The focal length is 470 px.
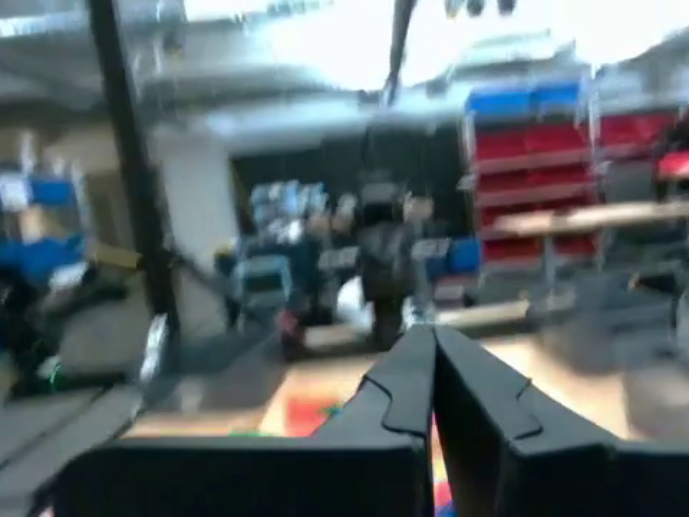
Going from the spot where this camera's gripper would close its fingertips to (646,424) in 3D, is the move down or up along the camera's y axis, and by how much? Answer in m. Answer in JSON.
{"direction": "down", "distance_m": 0.140}

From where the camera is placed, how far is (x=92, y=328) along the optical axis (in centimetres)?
299.3

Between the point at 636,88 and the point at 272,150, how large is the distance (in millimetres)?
3122

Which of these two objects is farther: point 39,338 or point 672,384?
point 39,338

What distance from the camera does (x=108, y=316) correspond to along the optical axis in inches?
120.49

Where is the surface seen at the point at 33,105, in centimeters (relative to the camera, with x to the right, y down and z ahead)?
(-223.8, -111.0, 360.4)

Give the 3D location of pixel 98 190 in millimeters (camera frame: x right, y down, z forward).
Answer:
(-1820, -509, 3660)

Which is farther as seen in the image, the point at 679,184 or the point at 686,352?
the point at 679,184

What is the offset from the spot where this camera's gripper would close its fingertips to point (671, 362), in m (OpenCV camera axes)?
(0.402, 0.116, 0.452)

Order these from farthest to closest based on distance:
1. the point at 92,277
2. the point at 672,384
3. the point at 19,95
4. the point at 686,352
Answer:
the point at 19,95 > the point at 92,277 > the point at 686,352 > the point at 672,384

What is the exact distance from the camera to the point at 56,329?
2.84 metres

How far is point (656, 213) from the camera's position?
9.552 ft

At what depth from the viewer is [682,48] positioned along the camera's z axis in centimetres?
350.3

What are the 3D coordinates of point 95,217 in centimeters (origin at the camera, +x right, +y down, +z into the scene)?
(-184.2, -30.5, 366.2)

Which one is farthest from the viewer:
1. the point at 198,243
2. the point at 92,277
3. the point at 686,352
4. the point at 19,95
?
the point at 198,243

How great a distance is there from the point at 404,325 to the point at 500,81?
3633 mm

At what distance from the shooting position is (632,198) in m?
3.38

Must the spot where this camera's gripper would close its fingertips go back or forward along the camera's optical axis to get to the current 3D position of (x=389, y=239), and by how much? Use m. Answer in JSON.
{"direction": "forward", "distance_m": 0.519}

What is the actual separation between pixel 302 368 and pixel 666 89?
4182 mm

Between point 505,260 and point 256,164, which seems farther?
point 256,164

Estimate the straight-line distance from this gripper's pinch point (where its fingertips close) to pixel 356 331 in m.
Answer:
0.81

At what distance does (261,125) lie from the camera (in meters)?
4.14

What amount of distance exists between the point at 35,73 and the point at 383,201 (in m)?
3.90

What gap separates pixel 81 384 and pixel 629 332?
9.139 feet

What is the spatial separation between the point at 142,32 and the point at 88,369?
2.99 metres

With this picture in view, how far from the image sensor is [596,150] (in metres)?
3.48

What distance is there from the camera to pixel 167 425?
0.65 m
